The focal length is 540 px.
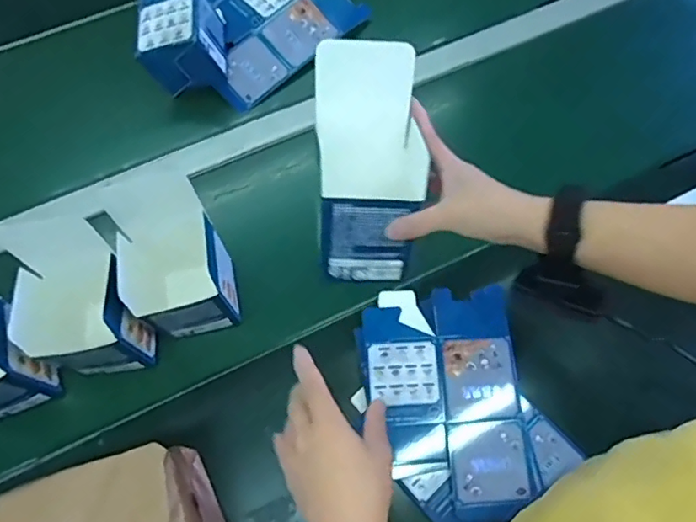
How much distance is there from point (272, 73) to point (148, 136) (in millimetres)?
446

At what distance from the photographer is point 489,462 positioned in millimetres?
534

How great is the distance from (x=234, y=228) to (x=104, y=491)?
337mm

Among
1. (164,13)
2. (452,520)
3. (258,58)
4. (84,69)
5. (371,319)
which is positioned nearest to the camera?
(452,520)

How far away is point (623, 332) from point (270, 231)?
1.441ft

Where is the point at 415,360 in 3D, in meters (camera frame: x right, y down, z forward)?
(0.073, 0.107, 0.572)

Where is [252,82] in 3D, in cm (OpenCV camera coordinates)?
(-12.4, -23.2, 71.4)

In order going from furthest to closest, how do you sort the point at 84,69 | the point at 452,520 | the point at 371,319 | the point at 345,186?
the point at 84,69, the point at 371,319, the point at 452,520, the point at 345,186

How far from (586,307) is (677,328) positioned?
20.0cm

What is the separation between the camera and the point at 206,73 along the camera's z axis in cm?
68.6

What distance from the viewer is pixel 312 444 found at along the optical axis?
0.376 meters

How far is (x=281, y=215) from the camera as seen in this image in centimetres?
70.9

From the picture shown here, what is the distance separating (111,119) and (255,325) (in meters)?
0.567

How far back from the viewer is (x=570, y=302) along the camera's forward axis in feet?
1.383

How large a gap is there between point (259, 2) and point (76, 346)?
0.495 m

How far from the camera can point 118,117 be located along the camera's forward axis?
102.4 cm

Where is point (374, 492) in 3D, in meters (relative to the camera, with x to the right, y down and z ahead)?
(0.018, 0.153, 0.353)

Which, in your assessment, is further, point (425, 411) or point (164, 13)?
point (164, 13)

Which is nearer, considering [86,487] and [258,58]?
[86,487]

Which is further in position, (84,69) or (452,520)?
(84,69)

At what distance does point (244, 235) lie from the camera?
69.7cm

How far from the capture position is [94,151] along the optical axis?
1028 millimetres

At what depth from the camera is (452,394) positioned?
561 mm
